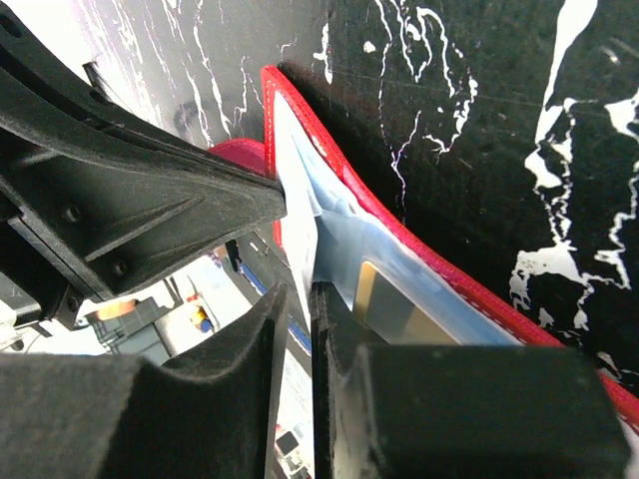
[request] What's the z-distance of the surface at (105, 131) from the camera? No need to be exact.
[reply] approx. 14 centimeters
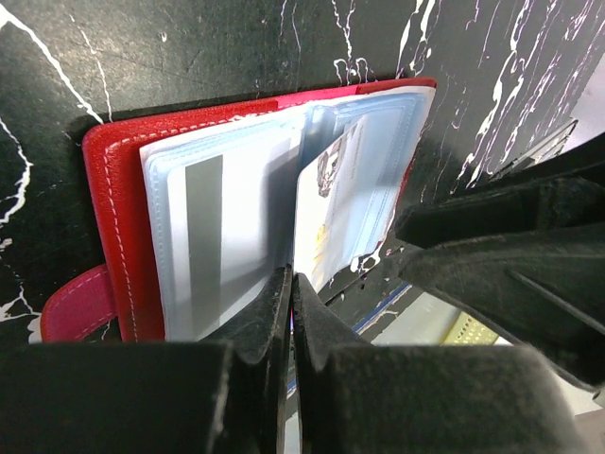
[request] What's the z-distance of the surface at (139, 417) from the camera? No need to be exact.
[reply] approx. 3 centimeters
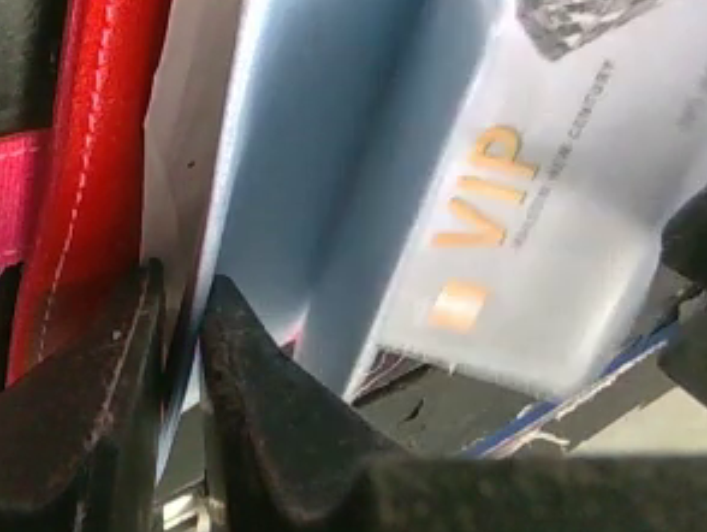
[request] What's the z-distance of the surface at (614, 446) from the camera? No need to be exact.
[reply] approx. 48 centimeters
